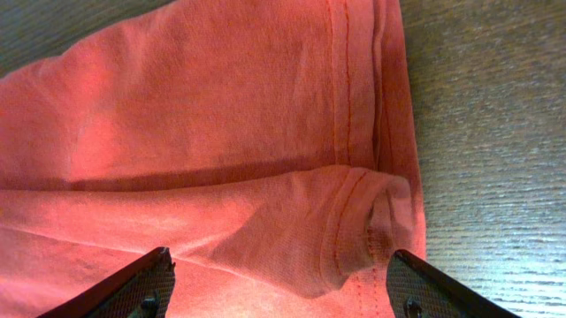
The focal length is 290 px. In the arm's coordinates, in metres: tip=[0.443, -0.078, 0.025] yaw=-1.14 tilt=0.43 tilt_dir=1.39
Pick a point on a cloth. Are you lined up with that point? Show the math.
Cloth: at (203, 135)
Spot straight below the gripper: (290, 248)
Error right in the picture: about -0.048 m
Error up in the picture: about 0.037 m
Picture right, in the arm's axes = (cos(yaw), sin(yaw)) = (cos(-1.14), sin(-1.14)) = (0.418, -0.909)
Picture up, in the arm's axes = (-sin(yaw), cos(yaw)) = (0.909, 0.418)
Move = error right * picture right + error up * picture up = -0.048 * (0.418, -0.909) + 0.037 * (0.909, 0.418) = (0.014, 0.059) m
Target = tip + move = (0.443, -0.078) + (0.014, 0.059) = (0.457, -0.019) m
Distance to move = sqrt(0.014^2 + 0.059^2) = 0.061 m
Lined up (within 0.02 m)? 0.061 >= 0.02, so no
